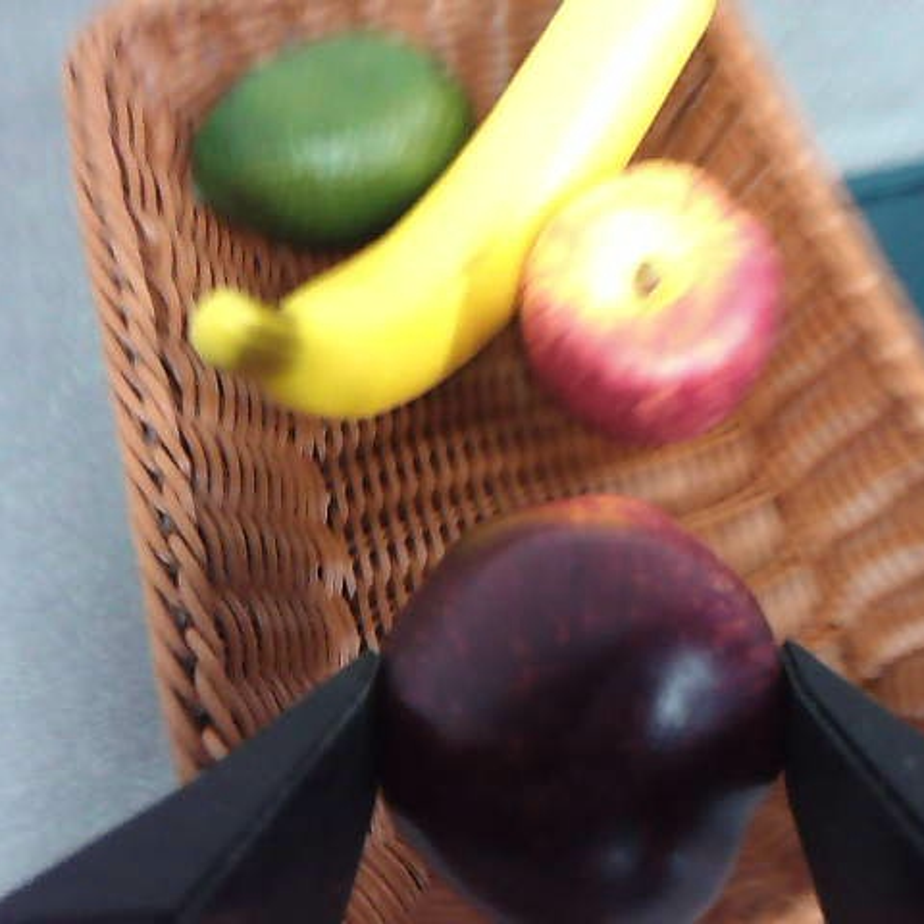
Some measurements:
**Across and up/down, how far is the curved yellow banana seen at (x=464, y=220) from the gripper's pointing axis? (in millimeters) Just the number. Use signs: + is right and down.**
(-33, -50)

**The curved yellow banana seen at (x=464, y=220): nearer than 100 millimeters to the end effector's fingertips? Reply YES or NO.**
NO

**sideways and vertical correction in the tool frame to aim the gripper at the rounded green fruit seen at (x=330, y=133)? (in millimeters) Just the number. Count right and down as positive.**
(-71, -71)

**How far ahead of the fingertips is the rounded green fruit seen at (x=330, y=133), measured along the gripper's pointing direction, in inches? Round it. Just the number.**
6

